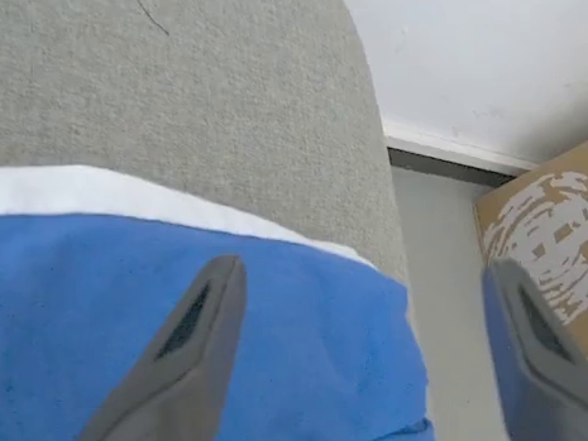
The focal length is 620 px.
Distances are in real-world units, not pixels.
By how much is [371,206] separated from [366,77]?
8.0cm

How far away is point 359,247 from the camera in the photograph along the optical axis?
273mm

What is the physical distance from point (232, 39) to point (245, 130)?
4.6 centimetres

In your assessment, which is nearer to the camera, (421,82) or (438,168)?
(421,82)

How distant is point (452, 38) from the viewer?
0.585 metres

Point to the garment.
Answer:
[1, 349]

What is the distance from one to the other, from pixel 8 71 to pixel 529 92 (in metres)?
0.595

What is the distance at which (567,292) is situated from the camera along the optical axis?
0.714 meters

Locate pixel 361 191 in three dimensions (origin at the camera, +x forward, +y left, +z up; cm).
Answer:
(28.7, -3.1, 1.3)

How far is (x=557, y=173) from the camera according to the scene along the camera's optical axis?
2.382 feet

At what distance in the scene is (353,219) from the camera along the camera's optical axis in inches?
10.89

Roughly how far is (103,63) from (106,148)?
0.035 metres

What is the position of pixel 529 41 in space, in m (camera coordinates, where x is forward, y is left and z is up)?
(0.593, -0.232, 0.178)

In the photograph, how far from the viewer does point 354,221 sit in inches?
10.91

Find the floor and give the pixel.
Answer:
[464,349]

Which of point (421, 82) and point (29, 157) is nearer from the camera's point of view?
point (29, 157)

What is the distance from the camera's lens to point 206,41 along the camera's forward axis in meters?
0.267

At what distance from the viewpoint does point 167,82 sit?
24.7 centimetres
